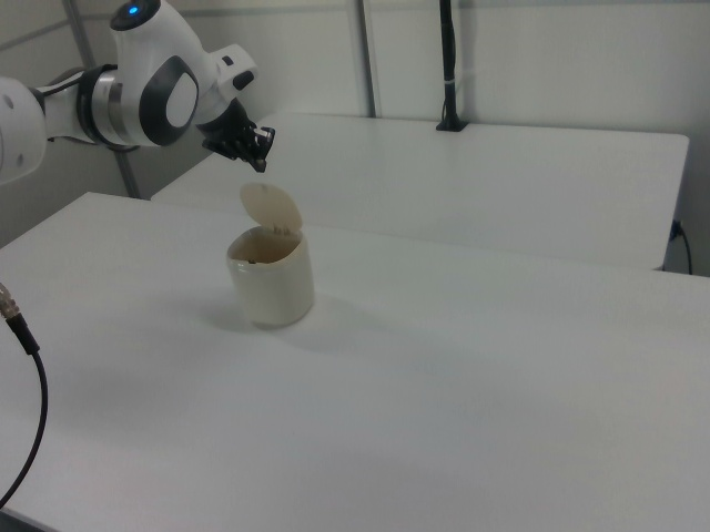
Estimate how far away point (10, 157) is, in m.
0.641
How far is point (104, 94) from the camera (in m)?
0.843
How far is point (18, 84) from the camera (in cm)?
66.2
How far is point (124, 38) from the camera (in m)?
0.829
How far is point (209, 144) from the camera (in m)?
1.089
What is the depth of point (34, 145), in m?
0.663
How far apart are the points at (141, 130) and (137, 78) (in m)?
0.063
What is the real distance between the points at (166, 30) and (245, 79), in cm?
14.9
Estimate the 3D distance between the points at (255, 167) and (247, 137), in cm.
9.2
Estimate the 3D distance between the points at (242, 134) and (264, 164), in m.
0.094
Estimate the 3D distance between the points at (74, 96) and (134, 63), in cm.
9.7
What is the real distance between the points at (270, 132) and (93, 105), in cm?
28.2
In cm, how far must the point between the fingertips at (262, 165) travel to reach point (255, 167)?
1.7
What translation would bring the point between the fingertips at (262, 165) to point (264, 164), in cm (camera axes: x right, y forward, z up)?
0.6, -2.0, -0.1
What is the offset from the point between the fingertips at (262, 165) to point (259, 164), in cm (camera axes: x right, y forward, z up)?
-0.2, -2.3, -0.2
